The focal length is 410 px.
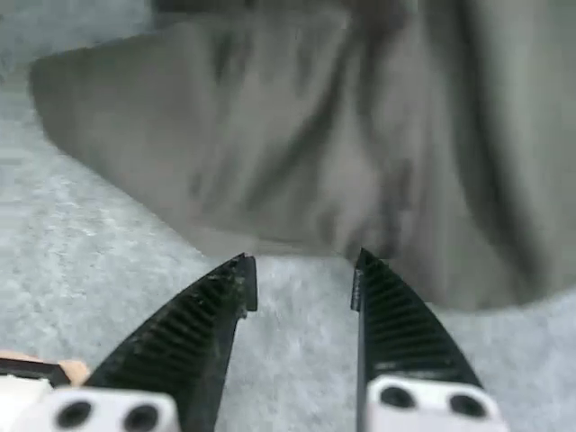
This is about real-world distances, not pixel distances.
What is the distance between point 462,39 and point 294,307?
0.452ft

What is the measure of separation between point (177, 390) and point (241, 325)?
123 mm

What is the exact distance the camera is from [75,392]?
76 millimetres

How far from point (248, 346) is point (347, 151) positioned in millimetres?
109

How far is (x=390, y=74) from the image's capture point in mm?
167

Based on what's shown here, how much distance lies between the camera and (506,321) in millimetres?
212

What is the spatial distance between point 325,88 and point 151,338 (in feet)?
0.384

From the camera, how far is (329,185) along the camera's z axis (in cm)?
17.9

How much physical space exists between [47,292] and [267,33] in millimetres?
150

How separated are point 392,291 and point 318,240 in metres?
0.078

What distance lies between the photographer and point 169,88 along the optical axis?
0.161 m

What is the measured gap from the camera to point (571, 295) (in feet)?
0.688

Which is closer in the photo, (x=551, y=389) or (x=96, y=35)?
(x=96, y=35)

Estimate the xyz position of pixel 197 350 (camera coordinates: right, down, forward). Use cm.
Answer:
(-1.9, 3.1, 9.2)

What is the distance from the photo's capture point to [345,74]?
0.166m

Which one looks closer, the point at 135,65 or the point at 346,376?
the point at 135,65

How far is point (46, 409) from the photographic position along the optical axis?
0.236 feet

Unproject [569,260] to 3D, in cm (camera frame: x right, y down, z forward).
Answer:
(13.1, 2.3, 18.7)

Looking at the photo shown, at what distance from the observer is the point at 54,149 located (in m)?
0.166

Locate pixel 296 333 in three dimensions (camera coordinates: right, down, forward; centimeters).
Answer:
(0.7, 6.2, 20.6)
